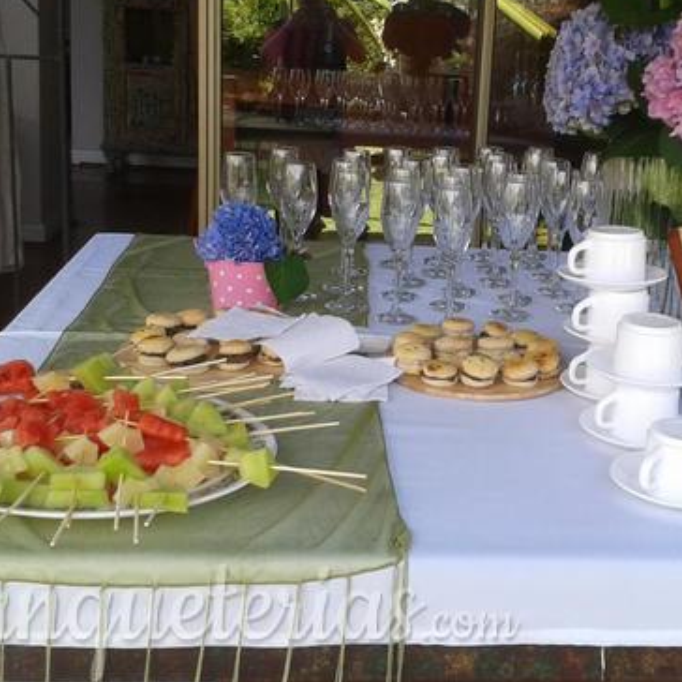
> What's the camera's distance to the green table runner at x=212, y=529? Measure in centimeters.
161.2 centimeters
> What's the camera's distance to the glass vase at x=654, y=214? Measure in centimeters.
219.4 centimeters
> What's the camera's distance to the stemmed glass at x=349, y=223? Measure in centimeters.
239.7 centimeters
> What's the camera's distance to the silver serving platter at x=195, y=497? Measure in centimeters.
163.3 centimeters
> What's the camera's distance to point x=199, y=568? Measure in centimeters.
156.6 centimeters
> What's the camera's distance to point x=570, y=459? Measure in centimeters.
180.9 centimeters
